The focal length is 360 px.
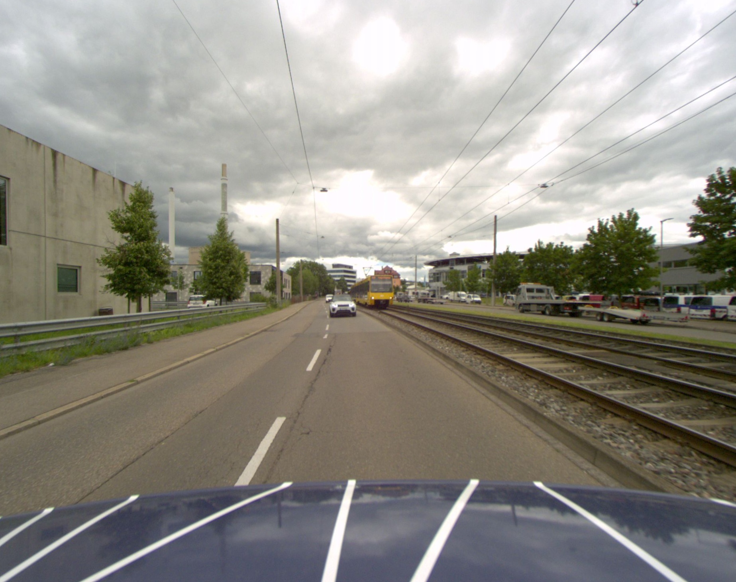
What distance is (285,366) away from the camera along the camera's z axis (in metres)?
8.84

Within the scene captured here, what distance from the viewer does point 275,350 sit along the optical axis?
11365mm

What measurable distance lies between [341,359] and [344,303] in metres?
16.4

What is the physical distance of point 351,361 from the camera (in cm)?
923

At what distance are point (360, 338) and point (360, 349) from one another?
3.76 meters

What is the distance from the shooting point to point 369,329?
730 inches

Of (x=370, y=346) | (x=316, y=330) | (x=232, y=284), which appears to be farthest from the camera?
(x=232, y=284)

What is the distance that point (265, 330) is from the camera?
1758 cm

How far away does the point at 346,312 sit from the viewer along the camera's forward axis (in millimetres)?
25709

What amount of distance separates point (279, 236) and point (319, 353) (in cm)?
4235

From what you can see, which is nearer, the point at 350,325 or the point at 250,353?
the point at 250,353

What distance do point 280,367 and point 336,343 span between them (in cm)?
431

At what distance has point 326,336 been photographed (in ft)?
49.8

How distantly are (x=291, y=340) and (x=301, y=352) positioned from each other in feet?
8.46

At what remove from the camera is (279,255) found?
50.4 meters

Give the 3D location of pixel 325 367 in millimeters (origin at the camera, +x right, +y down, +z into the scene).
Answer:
(-1012, 1836, 8636)

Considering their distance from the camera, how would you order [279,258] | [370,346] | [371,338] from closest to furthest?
[370,346], [371,338], [279,258]

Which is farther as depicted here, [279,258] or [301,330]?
[279,258]

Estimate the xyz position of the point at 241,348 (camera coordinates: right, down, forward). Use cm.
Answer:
(-449, 204, 1266)

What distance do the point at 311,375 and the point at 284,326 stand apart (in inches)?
526

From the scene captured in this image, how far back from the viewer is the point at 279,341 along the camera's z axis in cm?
1394

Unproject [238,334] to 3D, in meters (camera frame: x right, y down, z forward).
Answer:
(-5.87, 1.99, 16.19)

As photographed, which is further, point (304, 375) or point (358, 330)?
point (358, 330)
